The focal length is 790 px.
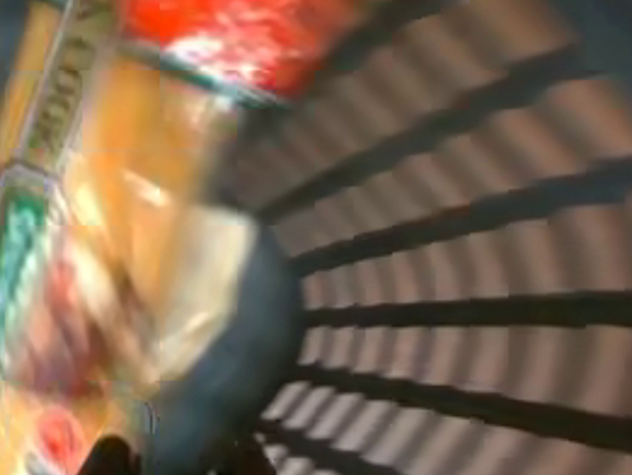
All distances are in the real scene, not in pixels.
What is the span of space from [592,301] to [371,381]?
0.105m

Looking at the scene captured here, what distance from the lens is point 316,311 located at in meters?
0.376

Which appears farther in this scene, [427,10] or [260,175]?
[260,175]

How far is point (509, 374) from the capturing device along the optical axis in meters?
0.264

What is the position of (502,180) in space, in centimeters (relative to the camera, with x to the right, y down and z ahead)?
(5.3, -1.7, 24.6)

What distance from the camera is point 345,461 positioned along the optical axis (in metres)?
0.296

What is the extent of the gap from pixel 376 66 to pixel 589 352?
0.103 m

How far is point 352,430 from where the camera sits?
307 mm

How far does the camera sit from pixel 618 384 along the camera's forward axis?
232 mm

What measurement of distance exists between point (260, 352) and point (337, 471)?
95 mm

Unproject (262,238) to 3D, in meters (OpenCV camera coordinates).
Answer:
(-0.027, 0.000, 0.384)

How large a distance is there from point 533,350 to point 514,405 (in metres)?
0.018

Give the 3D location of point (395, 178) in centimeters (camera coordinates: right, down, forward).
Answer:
(2.6, -2.1, 27.9)

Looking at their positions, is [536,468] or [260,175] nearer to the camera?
[536,468]

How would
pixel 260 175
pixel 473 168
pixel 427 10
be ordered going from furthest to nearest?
pixel 260 175, pixel 473 168, pixel 427 10

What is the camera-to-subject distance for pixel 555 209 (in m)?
0.237

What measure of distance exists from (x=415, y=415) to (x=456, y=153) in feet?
0.312

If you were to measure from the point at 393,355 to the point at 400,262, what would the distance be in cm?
3.7

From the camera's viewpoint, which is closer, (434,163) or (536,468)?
(536,468)

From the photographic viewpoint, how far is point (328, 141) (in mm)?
291

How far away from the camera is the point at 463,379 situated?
0.280m

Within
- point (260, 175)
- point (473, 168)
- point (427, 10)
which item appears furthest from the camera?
point (260, 175)

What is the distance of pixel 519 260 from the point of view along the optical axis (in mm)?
258
